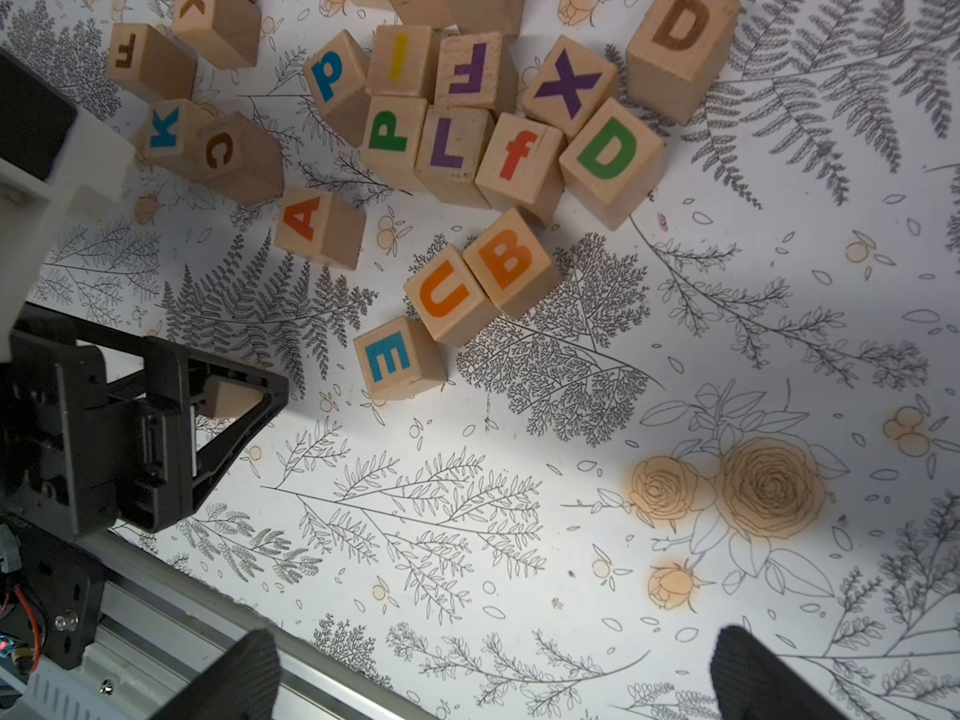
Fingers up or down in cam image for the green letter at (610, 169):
Up
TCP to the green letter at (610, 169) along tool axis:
13.3 centimetres
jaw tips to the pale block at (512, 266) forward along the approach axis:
12.9 centimetres
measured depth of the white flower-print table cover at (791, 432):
18.2 centimetres
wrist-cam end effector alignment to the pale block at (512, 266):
0.8 centimetres right / 5.0 centimetres up
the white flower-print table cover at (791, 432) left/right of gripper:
Right
